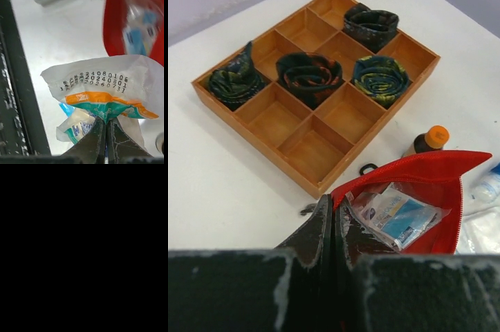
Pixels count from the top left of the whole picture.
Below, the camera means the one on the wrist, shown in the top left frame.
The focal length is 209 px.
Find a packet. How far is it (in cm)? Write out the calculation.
Location: (110, 86)
Edges: (108, 57), (113, 117)
Apparent size = √((113 - 108)² + (117 - 57)²) = 60 px
Actual size ≈ 3.6 cm
Depth = focal length × actual size / apparent size = 209 × 3.6 / 60 = 12.5 cm
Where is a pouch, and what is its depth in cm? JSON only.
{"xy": [144, 22], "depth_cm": 26.2}
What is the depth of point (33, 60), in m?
0.457
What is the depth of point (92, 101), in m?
0.122
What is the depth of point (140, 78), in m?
0.122
